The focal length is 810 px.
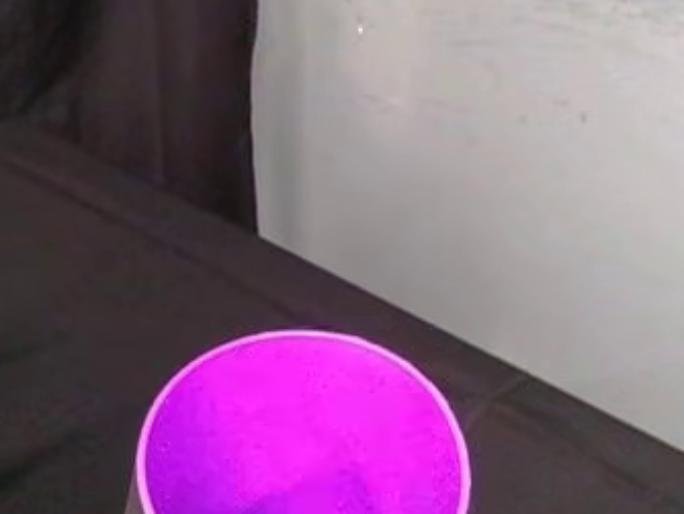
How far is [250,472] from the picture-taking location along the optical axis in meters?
0.180

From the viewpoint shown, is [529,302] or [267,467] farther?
[529,302]

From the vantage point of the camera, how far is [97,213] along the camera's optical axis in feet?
2.006

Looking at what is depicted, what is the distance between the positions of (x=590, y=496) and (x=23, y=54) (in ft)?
2.081

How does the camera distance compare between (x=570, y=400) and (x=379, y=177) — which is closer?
(x=570, y=400)

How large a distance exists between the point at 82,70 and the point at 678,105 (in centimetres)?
54.7

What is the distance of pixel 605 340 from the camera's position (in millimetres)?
746

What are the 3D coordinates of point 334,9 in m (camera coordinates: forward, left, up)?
(0.820, 0.008, 0.252)

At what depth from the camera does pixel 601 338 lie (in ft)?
2.455

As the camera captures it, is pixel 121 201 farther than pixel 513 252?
No

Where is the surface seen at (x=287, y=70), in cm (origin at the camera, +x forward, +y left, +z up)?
(90.2, 6.2, 21.0)

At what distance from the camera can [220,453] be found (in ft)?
0.573

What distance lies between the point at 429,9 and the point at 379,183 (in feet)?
0.647

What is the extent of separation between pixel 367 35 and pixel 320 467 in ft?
2.224

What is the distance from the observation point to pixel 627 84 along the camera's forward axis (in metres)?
0.645

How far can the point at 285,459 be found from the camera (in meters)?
0.182

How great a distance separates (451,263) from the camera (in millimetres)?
838

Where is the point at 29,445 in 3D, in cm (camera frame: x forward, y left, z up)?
(40.0, 16.0, -9.7)

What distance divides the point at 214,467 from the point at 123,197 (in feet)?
1.621

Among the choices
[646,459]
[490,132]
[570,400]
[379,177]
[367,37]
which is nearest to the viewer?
[646,459]

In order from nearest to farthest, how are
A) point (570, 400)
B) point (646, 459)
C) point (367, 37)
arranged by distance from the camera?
point (646, 459) → point (570, 400) → point (367, 37)

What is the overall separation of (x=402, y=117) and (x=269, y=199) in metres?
0.262

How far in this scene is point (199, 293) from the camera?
52.4cm
